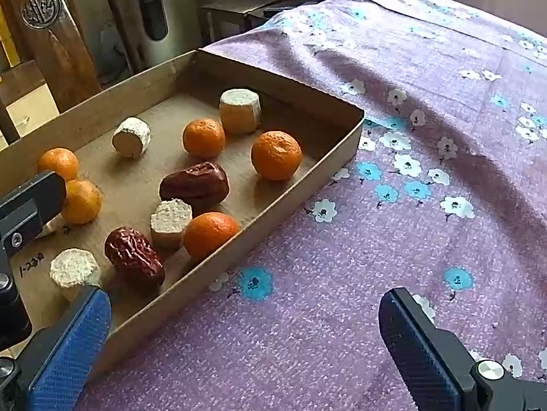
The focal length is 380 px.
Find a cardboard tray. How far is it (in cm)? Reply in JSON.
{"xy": [179, 90], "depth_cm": 38.6}
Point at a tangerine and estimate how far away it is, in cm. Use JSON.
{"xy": [203, 138], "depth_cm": 29.1}
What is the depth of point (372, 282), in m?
0.216
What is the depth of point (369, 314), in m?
0.200
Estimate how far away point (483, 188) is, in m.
0.251
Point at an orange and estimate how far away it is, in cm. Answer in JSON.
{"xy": [278, 154], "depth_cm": 26.3}
